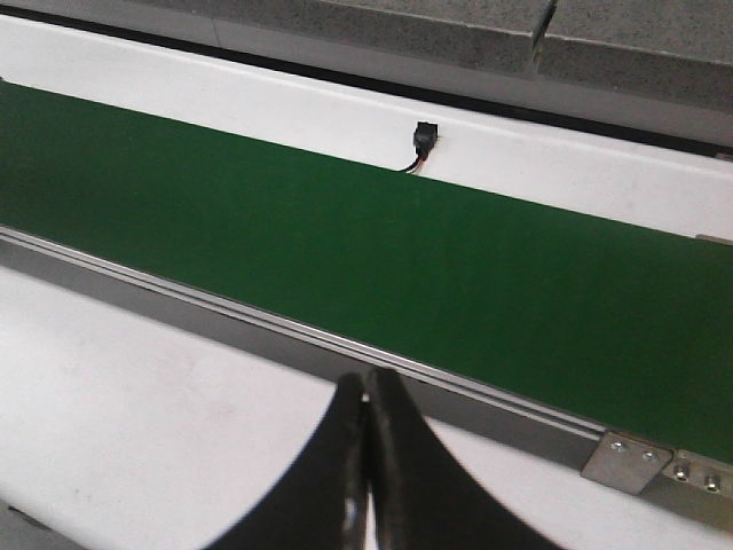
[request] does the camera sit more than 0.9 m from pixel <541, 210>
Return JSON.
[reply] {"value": false}
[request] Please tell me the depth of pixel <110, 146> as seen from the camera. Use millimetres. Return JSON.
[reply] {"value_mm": 476}
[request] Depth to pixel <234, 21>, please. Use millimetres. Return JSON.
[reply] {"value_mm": 612}
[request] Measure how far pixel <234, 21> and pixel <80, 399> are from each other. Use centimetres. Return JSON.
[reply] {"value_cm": 41.6}
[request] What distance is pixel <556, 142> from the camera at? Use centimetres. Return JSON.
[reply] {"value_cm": 53.5}
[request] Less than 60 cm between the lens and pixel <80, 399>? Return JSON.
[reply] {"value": true}
